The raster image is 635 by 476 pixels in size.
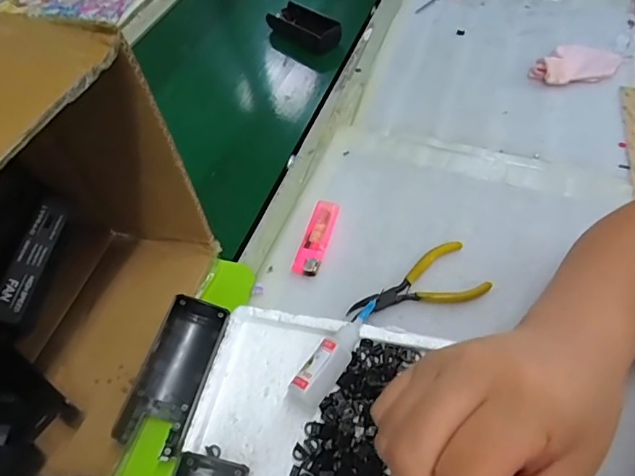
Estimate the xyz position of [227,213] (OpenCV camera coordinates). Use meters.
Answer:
(-0.280, -0.078, 1.484)

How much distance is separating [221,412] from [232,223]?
1.20 meters

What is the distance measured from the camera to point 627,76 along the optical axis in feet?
1.79

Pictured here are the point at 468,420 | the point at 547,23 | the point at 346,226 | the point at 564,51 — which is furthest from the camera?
the point at 547,23

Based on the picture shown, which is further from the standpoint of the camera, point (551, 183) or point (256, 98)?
point (256, 98)

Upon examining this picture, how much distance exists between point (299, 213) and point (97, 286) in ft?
0.63

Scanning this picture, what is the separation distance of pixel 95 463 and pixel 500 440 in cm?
27.2

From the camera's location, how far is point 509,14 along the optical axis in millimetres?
646

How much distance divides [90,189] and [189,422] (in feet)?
0.68

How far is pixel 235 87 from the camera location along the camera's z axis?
118.2cm

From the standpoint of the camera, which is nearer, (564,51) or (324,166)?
(324,166)

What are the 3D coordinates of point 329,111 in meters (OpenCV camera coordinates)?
(0.014, -0.145, 0.548)

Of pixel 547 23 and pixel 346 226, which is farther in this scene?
pixel 547 23

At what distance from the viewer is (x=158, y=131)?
1.045 feet

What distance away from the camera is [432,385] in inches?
7.75

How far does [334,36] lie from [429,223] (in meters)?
0.32

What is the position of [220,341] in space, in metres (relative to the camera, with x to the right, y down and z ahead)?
(-0.074, 0.079, 0.361)

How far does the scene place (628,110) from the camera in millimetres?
520

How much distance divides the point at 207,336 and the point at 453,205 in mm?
251

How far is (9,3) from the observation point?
73.9 cm

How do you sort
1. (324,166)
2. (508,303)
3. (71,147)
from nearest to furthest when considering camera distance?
(71,147), (508,303), (324,166)

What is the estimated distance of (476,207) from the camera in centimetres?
44.8

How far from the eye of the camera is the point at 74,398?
0.35 m
